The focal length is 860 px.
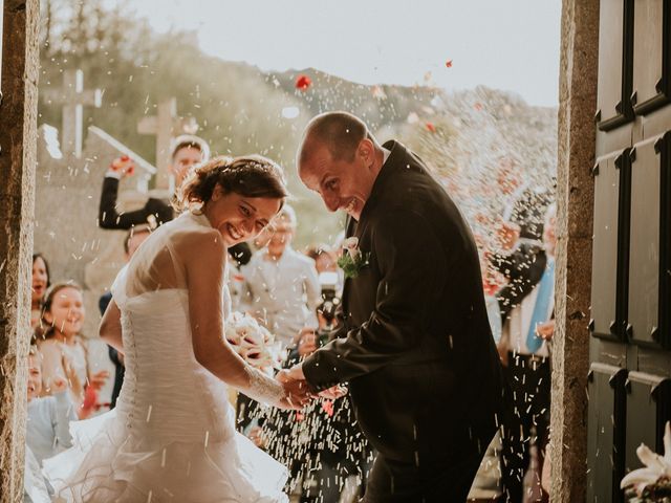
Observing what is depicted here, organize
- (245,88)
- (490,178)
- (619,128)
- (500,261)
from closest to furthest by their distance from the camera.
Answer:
(619,128), (500,261), (490,178), (245,88)

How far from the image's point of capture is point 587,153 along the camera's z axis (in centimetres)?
351

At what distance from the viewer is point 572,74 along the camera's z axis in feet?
11.5

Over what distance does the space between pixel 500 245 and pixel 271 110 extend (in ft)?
12.3

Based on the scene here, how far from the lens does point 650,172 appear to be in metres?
2.82

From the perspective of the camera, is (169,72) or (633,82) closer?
(633,82)

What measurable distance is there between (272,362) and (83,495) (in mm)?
851

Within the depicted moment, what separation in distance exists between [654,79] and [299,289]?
301cm

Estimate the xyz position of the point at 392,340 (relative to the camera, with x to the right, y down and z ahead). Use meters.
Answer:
(0.19, 0.29, 2.83)

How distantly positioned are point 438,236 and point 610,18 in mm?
1144

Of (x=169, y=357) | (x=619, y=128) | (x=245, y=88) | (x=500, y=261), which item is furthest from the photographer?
(x=245, y=88)

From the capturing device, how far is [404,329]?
283 cm

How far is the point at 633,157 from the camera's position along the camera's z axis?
298 centimetres

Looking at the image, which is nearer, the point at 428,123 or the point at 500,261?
the point at 500,261

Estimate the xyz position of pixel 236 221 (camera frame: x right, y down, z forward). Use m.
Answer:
(-0.33, -0.10, 2.88)

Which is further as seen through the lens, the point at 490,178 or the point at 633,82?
the point at 490,178

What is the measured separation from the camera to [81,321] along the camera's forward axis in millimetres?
5254

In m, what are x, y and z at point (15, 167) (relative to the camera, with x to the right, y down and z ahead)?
(-1.24, -0.33, 3.31)

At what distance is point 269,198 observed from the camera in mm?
2912

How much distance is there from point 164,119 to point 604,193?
515cm

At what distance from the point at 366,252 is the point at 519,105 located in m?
5.48

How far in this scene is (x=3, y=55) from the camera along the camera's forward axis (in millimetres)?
3320

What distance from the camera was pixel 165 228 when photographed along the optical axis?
2787 mm
